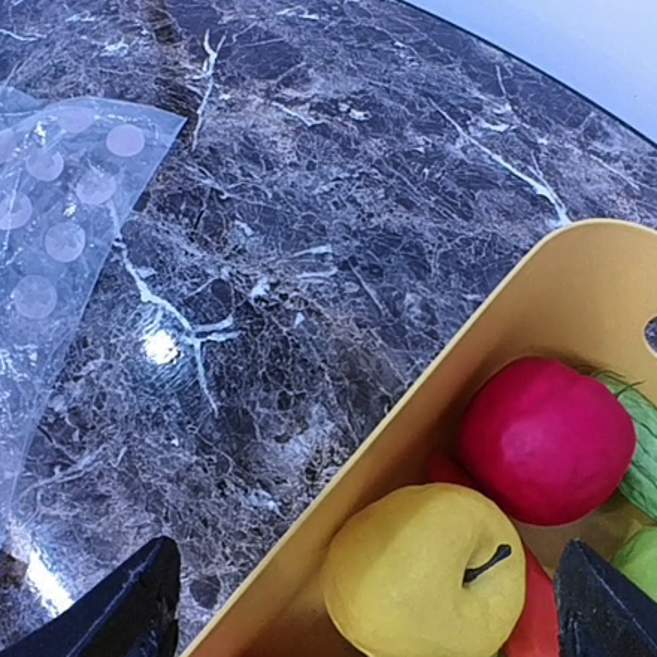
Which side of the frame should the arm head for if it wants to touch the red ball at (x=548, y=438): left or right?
right
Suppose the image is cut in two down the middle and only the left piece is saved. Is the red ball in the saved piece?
no
